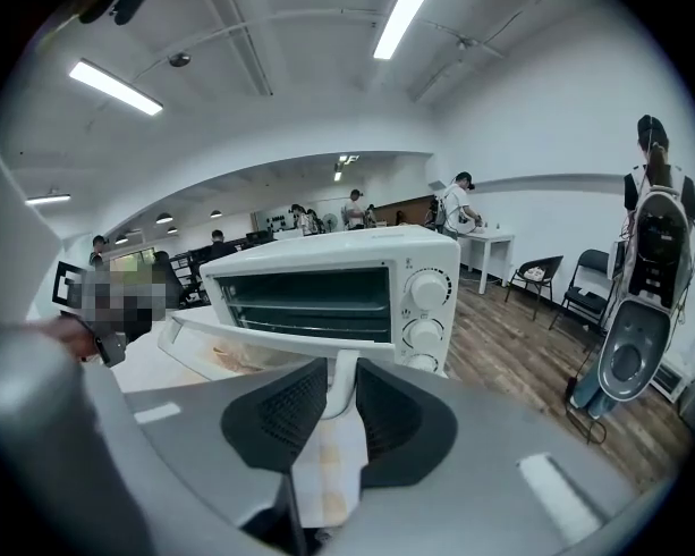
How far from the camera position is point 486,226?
2.170m

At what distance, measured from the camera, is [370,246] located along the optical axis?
187mm

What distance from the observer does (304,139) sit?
217.7cm

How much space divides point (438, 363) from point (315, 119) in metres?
3.278

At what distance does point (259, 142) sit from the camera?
2074 mm

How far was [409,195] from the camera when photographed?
12.801 ft

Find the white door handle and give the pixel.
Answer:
(338,379)

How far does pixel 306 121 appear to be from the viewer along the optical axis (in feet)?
6.812

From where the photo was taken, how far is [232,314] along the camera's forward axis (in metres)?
0.319

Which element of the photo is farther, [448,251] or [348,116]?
[348,116]

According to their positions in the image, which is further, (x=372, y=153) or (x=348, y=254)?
(x=372, y=153)

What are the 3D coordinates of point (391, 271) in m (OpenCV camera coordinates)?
(0.050, -0.007, 0.189)

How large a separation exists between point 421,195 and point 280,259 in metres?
4.151

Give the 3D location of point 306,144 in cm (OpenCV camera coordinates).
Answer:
(-63.7, -207.4, 221.5)

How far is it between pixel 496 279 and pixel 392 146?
2730 mm

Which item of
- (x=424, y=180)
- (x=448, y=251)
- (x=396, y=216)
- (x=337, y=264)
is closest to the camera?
(x=448, y=251)

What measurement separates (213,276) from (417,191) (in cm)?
427.1

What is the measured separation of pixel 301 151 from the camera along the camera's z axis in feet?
7.350
